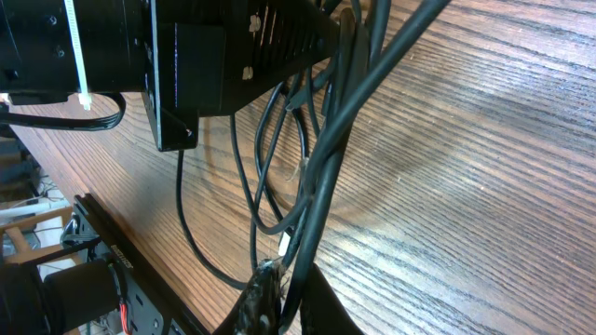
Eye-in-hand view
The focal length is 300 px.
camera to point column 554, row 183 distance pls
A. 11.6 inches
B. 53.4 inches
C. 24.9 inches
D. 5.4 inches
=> D. 5.4 inches
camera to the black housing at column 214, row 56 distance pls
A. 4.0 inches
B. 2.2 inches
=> A. 4.0 inches
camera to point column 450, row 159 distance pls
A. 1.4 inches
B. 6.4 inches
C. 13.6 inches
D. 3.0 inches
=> B. 6.4 inches
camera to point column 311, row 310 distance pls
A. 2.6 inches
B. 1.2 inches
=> A. 2.6 inches
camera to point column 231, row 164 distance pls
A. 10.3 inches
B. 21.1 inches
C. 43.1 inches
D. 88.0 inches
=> A. 10.3 inches
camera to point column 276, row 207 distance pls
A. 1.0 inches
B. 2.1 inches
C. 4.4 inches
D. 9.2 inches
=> D. 9.2 inches
